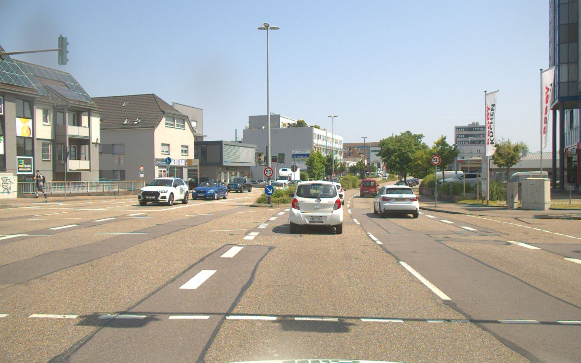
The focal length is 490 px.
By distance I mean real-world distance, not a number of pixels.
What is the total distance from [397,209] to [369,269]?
1250 cm

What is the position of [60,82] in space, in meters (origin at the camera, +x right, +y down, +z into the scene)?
(-23.89, -9.34, 49.85)

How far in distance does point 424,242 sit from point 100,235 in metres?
8.72

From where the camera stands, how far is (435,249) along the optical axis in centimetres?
1148

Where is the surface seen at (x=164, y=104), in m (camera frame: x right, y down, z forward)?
(-17.87, -9.63, 66.93)

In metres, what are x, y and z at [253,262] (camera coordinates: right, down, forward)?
(-0.79, 1.52, 9.28)

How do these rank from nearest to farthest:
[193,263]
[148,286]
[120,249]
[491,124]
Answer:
[148,286] < [193,263] < [120,249] < [491,124]

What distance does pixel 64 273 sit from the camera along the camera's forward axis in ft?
26.1

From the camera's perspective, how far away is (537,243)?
41.3ft

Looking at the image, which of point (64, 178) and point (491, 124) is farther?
point (64, 178)

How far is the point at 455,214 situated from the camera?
79.2 feet

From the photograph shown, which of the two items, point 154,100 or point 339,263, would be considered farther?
point 154,100

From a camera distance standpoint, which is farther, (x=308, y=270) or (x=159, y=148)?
(x=159, y=148)

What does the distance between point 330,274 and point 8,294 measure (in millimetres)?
4763

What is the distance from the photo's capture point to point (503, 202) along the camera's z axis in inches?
1208

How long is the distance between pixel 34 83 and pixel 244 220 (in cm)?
3639

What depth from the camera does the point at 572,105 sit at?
42379 millimetres

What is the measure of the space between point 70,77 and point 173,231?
44.6m

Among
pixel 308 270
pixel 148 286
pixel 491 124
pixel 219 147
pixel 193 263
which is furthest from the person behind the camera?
pixel 219 147

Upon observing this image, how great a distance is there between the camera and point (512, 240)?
1319 centimetres

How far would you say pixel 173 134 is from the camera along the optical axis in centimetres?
6559

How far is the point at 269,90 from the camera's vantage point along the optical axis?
29427 mm

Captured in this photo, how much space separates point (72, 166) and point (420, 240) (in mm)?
41393
